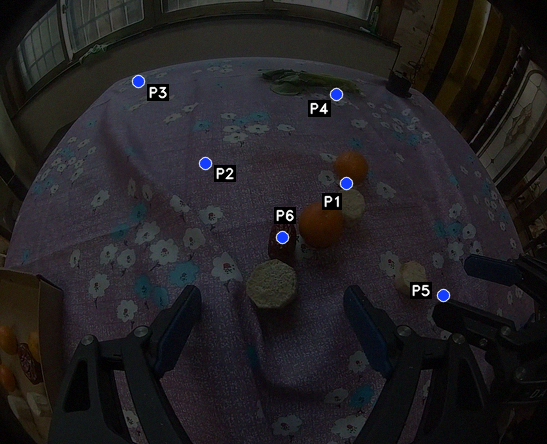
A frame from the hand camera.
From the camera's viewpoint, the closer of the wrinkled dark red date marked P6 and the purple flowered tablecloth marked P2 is the wrinkled dark red date.
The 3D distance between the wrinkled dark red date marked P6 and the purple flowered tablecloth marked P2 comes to 5 inches.
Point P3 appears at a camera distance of 13 inches.
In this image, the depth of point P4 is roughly 12 inches.
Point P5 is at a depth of 6 inches.
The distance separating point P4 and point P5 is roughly 14 inches.
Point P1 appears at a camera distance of 8 inches.
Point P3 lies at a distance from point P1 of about 20 inches.
